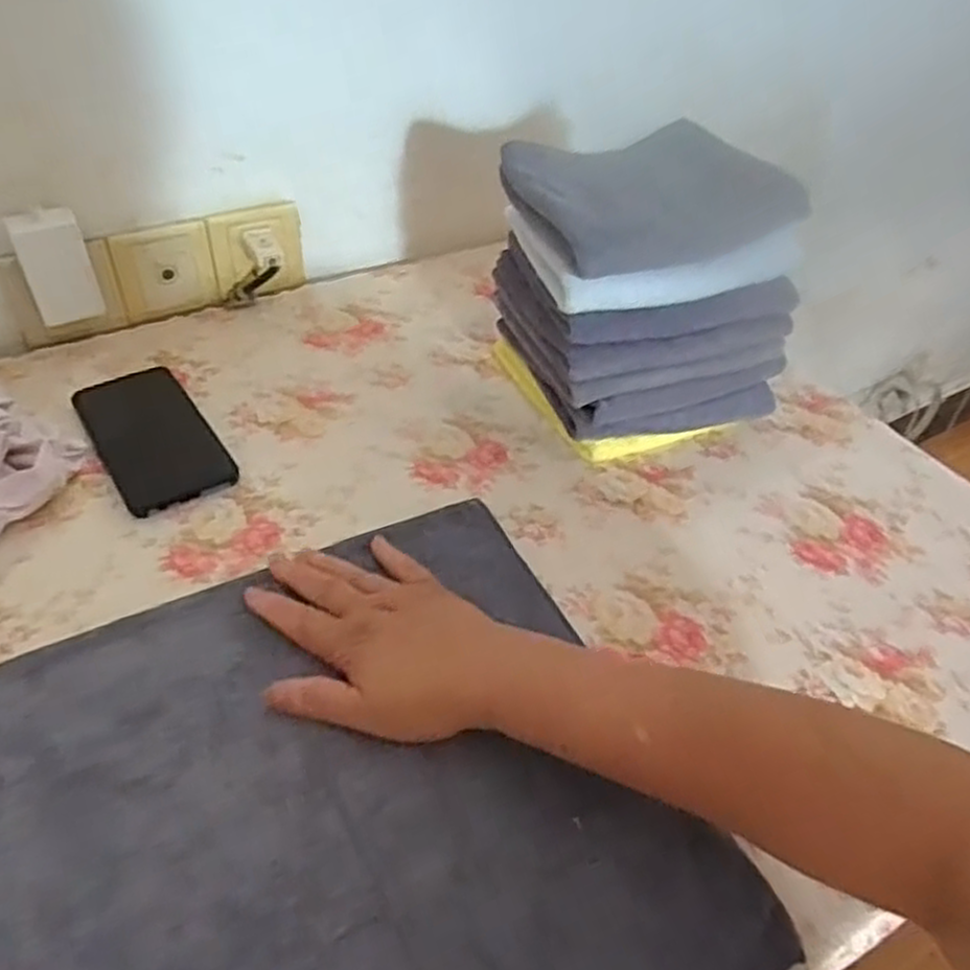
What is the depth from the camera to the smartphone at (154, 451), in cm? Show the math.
Edges: (126, 375), (187, 501)
Real size parallel to the image plane ~ 10.7 cm
Size in the image = sqrt((187 - 126)**2 + (501 - 375)**2) = 140 px
Focal length ~ 810 px
Depth = focal length * real size / size in the image = 810 * 10.7 / 140 = 61.9 cm
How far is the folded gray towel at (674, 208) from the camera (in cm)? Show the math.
Edges: (525, 212), (795, 177)
Real size parallel to the image plane ~ 20.0 cm
Size in the image = sqrt((795 - 525)**2 + (212 - 177)**2) = 272 px
Depth = focal length * real size / size in the image = 810 * 20.0 / 272 = 59.6 cm
